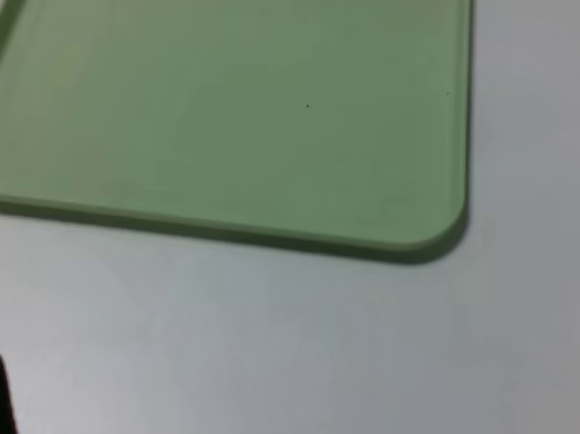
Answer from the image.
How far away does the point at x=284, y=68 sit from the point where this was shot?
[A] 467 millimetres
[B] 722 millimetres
[A]
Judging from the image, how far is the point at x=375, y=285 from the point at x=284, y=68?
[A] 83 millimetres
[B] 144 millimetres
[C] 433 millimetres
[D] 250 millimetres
[B]
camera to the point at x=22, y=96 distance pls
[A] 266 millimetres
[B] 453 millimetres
[B]
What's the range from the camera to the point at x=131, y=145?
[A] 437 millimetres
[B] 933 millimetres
[A]
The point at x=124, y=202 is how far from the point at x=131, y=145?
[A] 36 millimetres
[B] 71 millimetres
[A]
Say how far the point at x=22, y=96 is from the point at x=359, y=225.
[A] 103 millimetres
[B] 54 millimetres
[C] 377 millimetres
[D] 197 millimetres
[D]
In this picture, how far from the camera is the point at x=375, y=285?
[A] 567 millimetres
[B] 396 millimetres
[B]
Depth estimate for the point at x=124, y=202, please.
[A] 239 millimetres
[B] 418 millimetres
[B]
